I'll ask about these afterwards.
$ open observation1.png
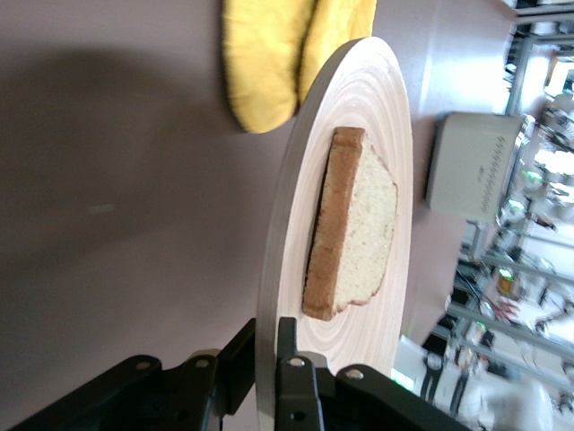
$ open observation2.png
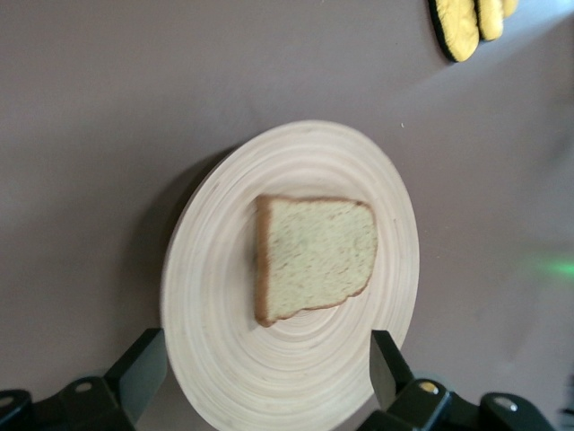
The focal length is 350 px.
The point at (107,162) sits twenty-five centimetres from the camera.
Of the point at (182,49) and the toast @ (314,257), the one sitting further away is the toast @ (314,257).
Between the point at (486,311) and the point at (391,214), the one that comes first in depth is the point at (391,214).
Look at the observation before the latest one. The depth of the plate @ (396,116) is twenty-eight centimetres.
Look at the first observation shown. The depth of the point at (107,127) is twenty-five centimetres.
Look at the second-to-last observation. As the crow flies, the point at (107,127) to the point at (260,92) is fifteen centimetres.
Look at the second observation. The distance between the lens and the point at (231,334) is thirty-one centimetres.
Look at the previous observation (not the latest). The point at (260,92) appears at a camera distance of thirty-four centimetres.
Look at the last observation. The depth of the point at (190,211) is twenty-six centimetres.
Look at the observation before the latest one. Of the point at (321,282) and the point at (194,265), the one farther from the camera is the point at (194,265).
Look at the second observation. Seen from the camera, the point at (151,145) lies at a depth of twenty-seven centimetres.
